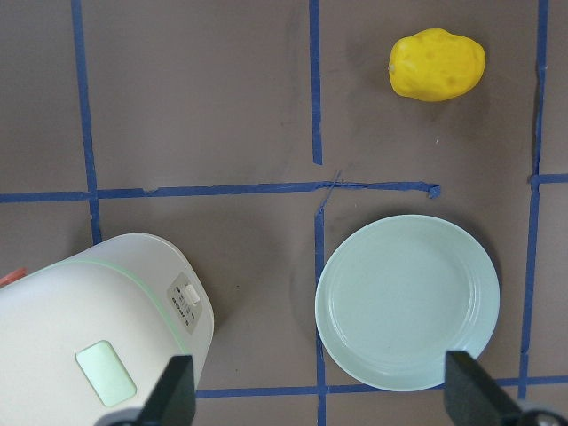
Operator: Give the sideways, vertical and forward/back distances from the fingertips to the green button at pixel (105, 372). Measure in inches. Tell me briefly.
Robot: The move is 5.4 inches to the left, 2.6 inches down and 4.6 inches forward.
